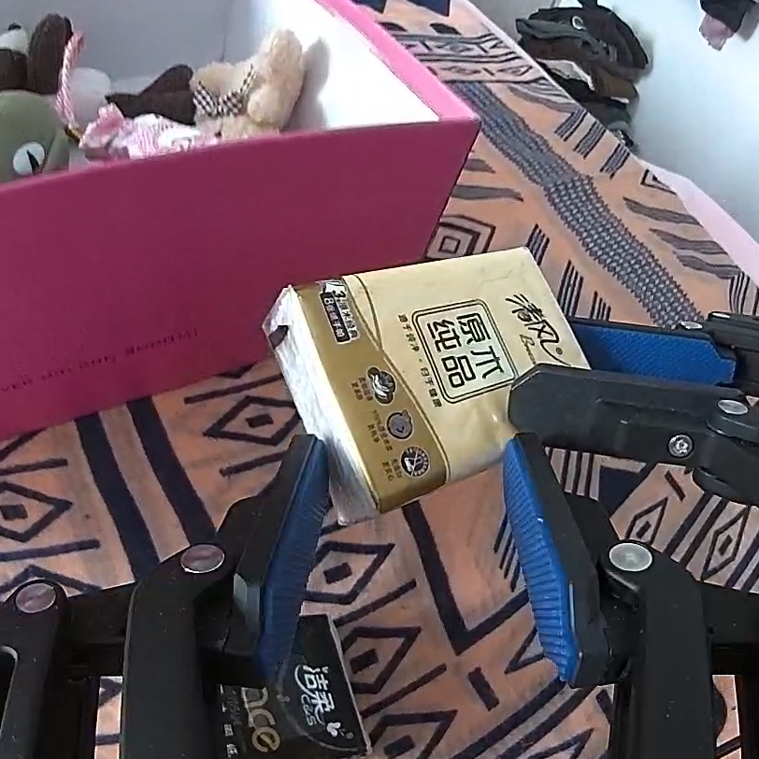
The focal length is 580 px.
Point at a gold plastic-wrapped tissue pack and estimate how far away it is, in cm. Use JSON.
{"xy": [426, 375], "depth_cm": 12.2}
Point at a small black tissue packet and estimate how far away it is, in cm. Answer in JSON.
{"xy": [305, 721], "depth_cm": 12.1}
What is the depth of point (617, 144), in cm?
44.2
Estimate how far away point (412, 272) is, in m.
0.13
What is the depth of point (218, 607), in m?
0.07
